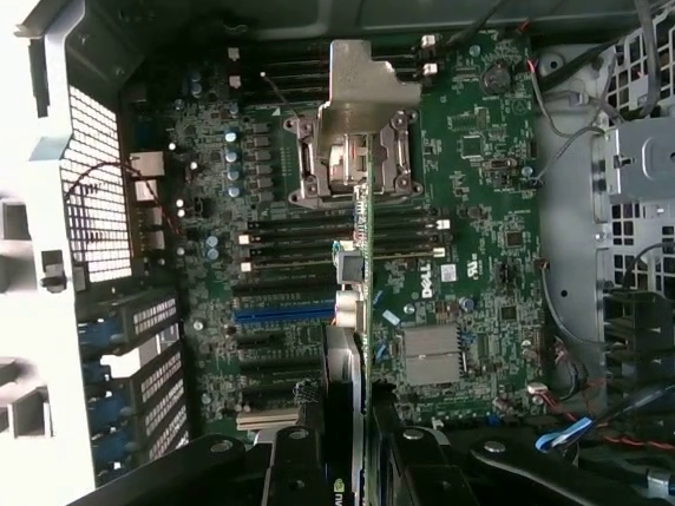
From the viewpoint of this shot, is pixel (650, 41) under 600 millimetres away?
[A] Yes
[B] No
A
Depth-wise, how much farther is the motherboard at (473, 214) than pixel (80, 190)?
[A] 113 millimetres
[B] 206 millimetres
A
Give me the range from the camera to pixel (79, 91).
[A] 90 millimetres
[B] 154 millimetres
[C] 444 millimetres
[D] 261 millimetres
D
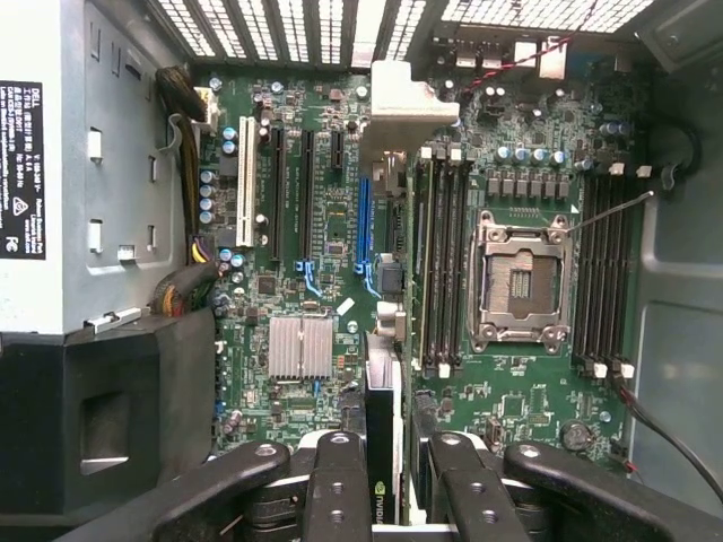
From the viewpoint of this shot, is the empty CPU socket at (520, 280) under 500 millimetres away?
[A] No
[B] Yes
B
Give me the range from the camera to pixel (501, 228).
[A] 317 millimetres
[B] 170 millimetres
A
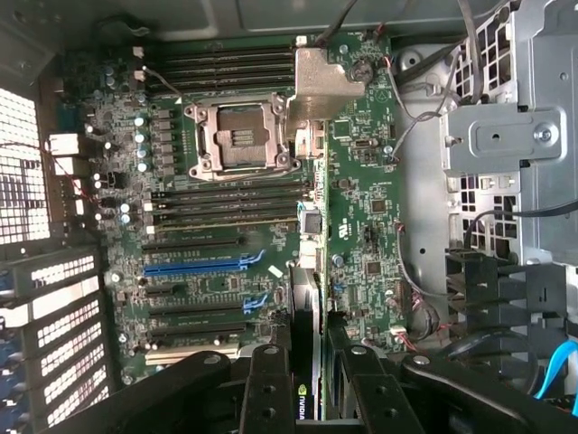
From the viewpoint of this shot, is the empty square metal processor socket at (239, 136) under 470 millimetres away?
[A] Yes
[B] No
A
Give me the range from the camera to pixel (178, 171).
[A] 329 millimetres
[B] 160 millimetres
A
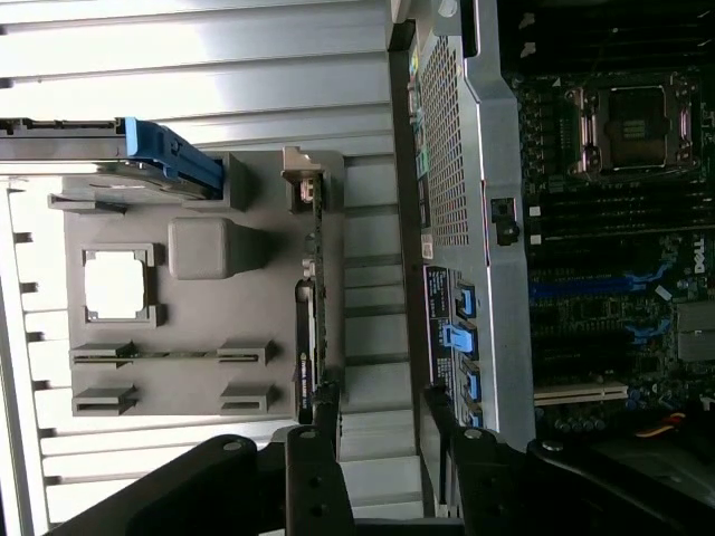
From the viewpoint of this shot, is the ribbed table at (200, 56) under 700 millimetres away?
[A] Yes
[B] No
A
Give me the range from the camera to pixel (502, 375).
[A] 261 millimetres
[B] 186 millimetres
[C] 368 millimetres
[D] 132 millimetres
B
